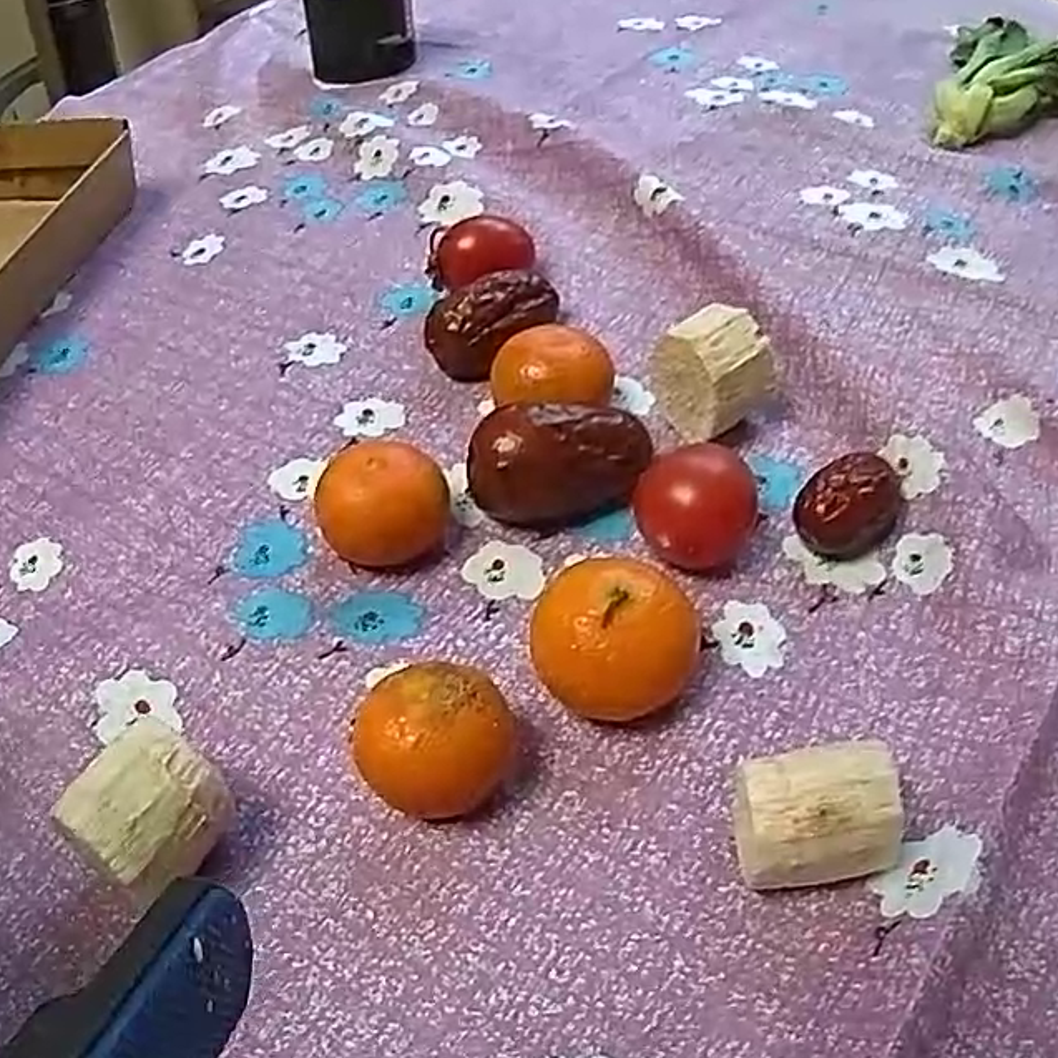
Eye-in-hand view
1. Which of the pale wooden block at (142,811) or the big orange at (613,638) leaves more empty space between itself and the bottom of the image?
the big orange
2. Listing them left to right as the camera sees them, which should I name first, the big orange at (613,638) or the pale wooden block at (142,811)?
the pale wooden block
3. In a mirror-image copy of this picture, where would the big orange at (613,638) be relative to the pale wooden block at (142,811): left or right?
left
